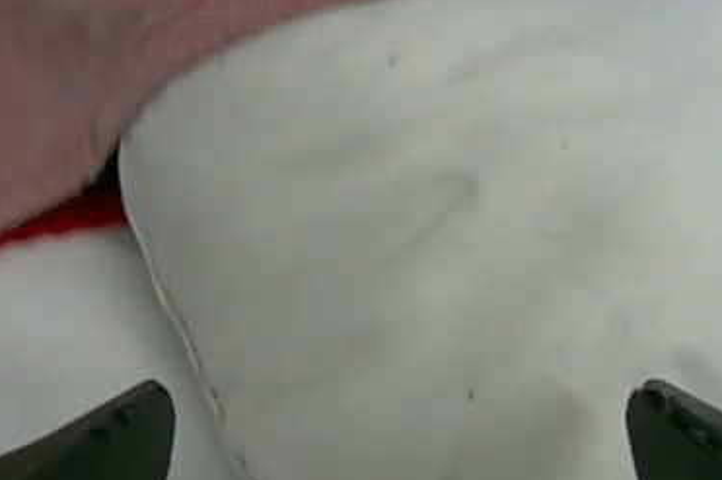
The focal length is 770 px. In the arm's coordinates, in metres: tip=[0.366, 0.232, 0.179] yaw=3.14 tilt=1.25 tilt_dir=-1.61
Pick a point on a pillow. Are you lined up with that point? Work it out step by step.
Pillow: at (557, 296)
Where the gripper would land if lowered vertically: (383, 441)
Error right in the image ≈ 0.041 m
Error up in the image ≈ 0.032 m
Image right, in the arm's axes = (cos(yaw), sin(yaw)) = (cos(3.14), sin(3.14)) = (-1.000, 0.002)
Image up, in the arm's axes = (-sin(yaw), cos(yaw)) = (-0.002, -1.000)
Move = error right × image right + error up × image up = 0.041 × (-1.000, 0.002) + 0.032 × (-0.002, -1.000) = (-0.041, -0.032) m
Target = tip + move = (0.366, 0.232) + (-0.041, -0.032) = (0.325, 0.200) m
Length of the move = √((-0.041)² + (-0.032)²) = 0.052 m
Lined up (within 0.02 m)? 0.052 ≥ 0.02, so no
